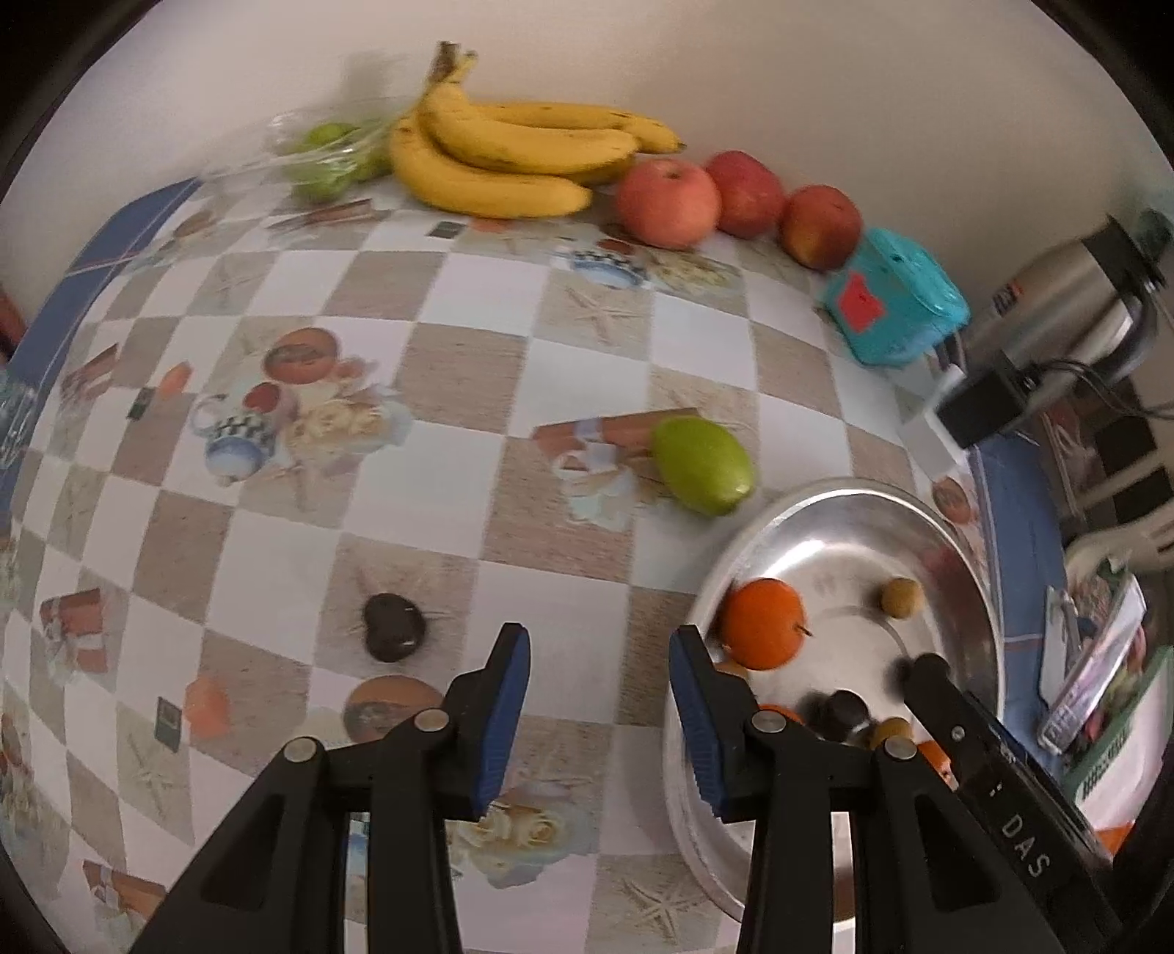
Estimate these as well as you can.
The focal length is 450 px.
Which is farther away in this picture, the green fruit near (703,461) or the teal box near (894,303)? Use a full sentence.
Of the green fruit near (703,461) and the teal box near (894,303), the more distant from the viewpoint is the teal box.
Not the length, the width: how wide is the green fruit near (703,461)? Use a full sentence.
The estimated width of the green fruit near (703,461) is 4.9 centimeters.
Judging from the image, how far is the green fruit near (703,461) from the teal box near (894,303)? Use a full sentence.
The actual distance between the green fruit near (703,461) and the teal box near (894,303) is close to 19.8 centimeters.
